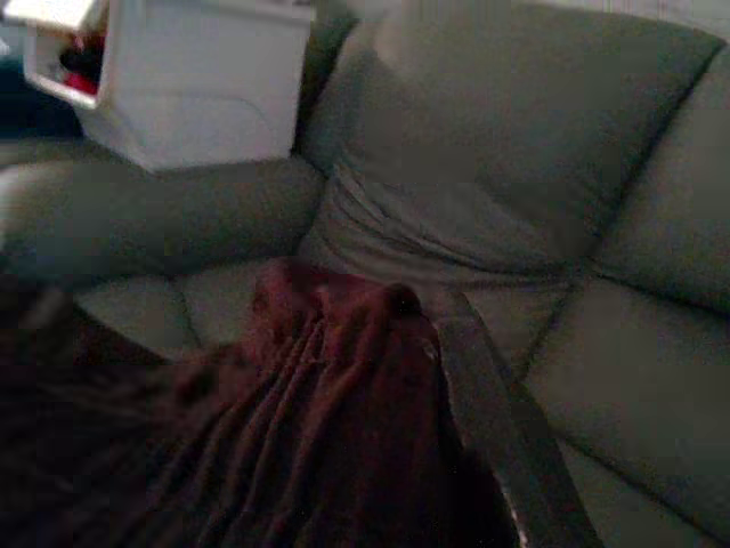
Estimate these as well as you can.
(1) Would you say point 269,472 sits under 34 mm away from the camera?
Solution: No.
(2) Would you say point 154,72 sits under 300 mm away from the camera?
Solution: No.
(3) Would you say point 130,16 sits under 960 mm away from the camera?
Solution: Yes.
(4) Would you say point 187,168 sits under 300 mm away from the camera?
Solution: No.
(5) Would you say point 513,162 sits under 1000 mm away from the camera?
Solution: Yes.
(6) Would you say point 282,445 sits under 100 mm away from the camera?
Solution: Yes.
